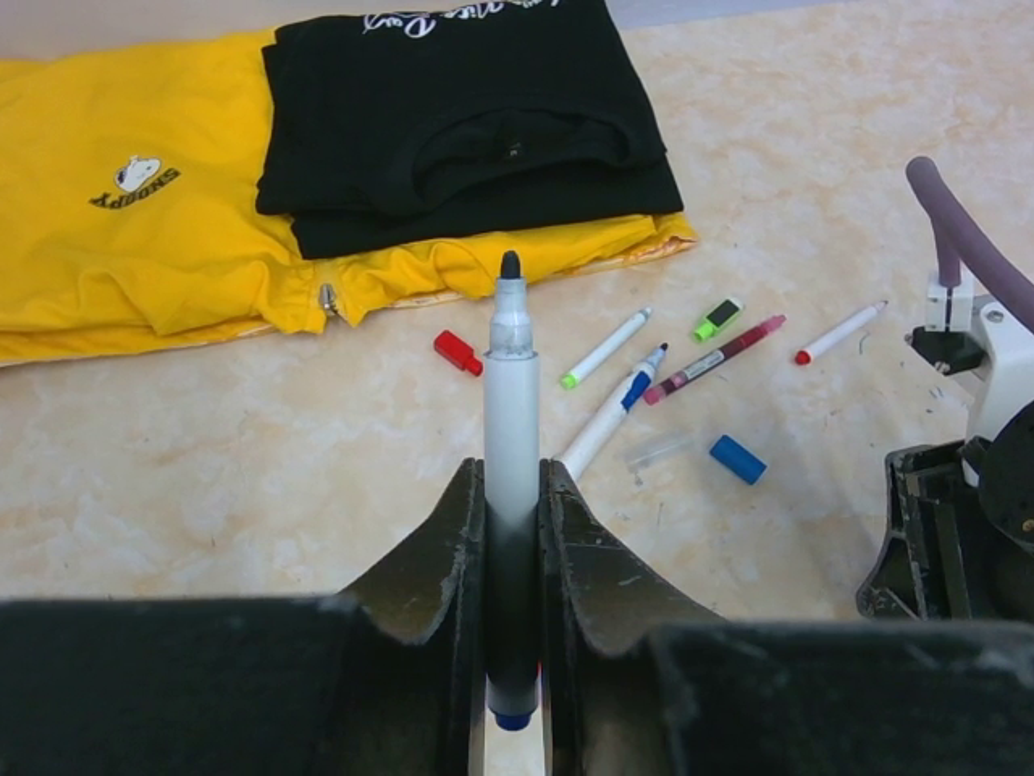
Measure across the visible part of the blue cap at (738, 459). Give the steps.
Real span ~ 3.2 cm
Edge pixels: (716, 442), (760, 476)
Span in the image = sqrt((760 - 716)**2 + (476 - 442)**2) = 56 px
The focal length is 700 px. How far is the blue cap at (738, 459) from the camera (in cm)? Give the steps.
Distance from the camera = focal length * real span / span in the image = 700 * 3.2 / 56 = 40.0 cm
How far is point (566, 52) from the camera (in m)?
0.513
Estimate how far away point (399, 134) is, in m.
0.463
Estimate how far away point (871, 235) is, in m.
0.505
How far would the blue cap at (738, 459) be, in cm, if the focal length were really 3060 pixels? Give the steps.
Distance from the camera = focal length * real span / span in the image = 3060 * 3.2 / 56 = 174.9 cm
